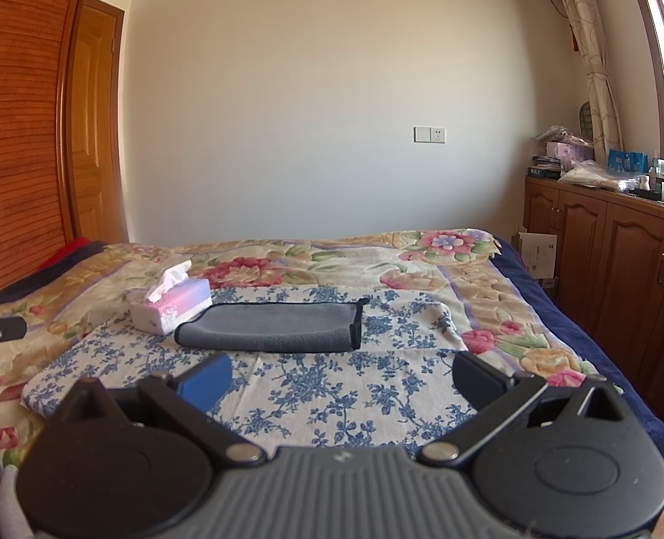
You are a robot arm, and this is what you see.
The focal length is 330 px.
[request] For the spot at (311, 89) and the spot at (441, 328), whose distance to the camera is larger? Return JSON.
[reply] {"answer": "spot at (311, 89)"}
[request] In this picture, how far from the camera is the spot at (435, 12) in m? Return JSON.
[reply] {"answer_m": 1.41}
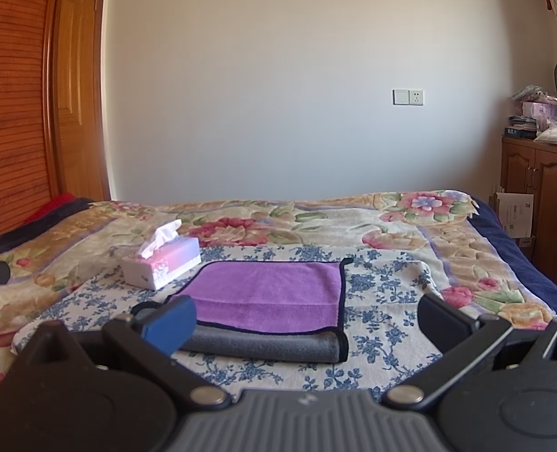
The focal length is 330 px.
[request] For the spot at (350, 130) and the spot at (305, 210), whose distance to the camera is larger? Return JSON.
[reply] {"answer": "spot at (350, 130)"}
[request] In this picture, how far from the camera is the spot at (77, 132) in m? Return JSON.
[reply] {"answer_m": 1.75}
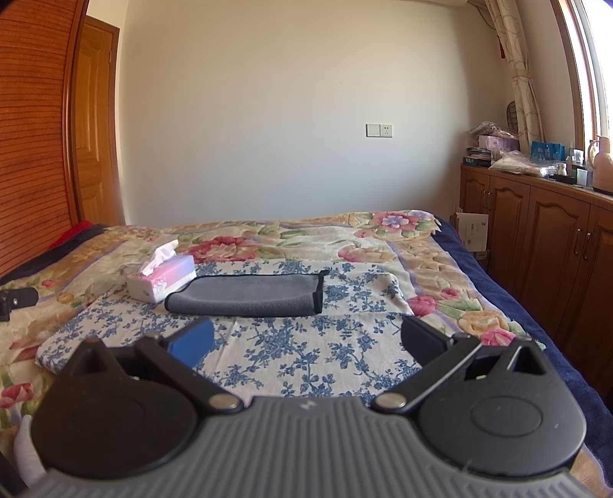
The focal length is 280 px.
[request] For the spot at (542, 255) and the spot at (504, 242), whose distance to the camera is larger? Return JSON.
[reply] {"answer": "spot at (504, 242)"}
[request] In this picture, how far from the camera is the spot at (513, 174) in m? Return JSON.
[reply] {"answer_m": 1.09}
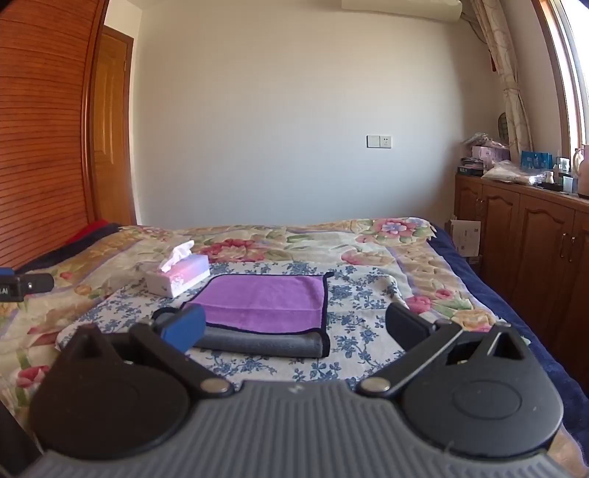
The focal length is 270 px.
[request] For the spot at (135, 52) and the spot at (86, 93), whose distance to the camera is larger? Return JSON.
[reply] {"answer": "spot at (135, 52)"}
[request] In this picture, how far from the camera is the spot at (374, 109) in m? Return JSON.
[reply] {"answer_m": 1.64}
